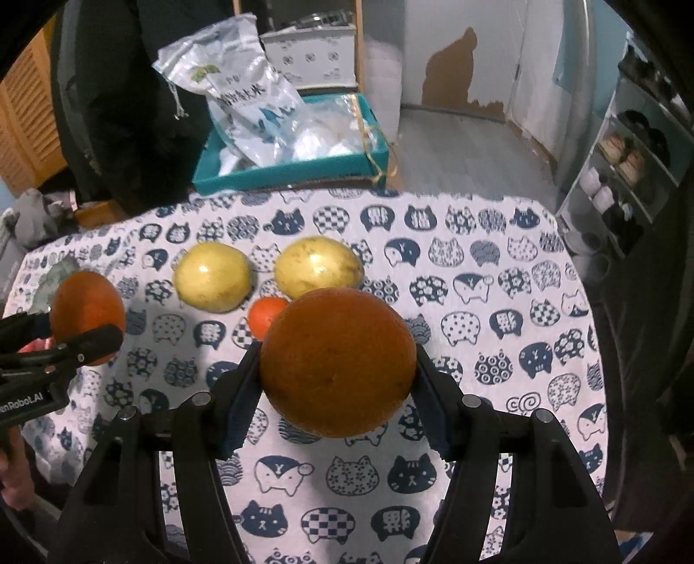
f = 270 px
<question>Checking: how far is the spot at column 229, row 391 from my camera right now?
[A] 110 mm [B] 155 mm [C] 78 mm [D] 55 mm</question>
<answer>[C] 78 mm</answer>
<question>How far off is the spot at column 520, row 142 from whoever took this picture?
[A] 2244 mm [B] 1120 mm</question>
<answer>[B] 1120 mm</answer>
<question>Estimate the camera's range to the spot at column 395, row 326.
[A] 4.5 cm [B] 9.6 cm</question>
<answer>[B] 9.6 cm</answer>
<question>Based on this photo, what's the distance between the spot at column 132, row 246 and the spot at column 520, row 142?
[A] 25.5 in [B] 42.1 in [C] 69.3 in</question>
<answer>[C] 69.3 in</answer>
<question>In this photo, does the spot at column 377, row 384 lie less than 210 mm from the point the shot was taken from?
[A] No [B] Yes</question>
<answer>[B] Yes</answer>
